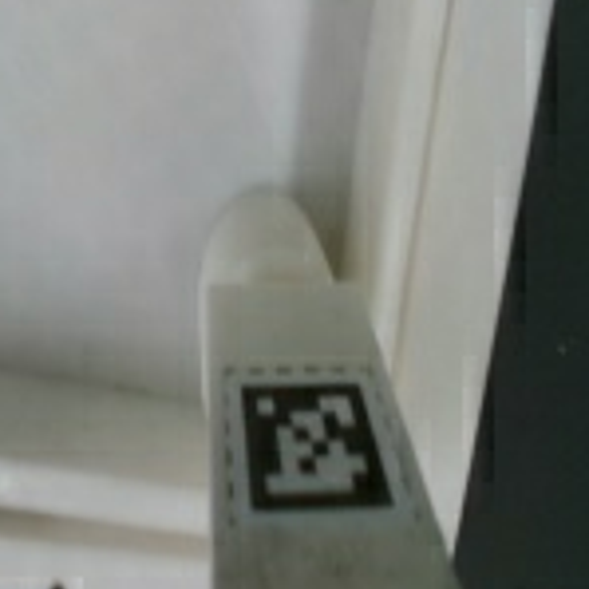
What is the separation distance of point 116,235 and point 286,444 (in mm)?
76

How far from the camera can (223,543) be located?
0.082 meters

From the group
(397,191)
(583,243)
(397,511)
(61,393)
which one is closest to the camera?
(397,511)

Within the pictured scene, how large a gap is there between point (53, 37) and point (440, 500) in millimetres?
110

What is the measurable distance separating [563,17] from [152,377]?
0.117m

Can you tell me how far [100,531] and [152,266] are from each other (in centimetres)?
3.9

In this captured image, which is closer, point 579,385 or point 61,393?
point 61,393

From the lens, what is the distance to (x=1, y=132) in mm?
144

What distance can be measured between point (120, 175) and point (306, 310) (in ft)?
0.188

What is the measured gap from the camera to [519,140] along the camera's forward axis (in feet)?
0.446

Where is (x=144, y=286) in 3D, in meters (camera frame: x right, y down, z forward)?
(-0.039, -0.001, 0.158)

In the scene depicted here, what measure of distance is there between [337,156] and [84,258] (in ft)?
0.215

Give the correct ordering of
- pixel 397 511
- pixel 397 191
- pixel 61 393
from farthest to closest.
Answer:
pixel 61 393
pixel 397 191
pixel 397 511

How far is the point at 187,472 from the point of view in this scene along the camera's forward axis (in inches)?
5.84

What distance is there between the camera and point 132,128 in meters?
0.149

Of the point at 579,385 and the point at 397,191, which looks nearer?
the point at 397,191

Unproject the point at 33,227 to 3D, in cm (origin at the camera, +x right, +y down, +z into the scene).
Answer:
(-6.4, -0.9, 15.0)

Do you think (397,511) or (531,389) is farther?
(531,389)

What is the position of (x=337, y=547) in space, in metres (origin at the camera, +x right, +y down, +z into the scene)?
(0.006, 0.019, 0.083)

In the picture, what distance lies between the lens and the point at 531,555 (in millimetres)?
199

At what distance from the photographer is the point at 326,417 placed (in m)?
0.101

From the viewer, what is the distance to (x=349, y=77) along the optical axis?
156mm

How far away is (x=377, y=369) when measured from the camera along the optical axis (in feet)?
0.363
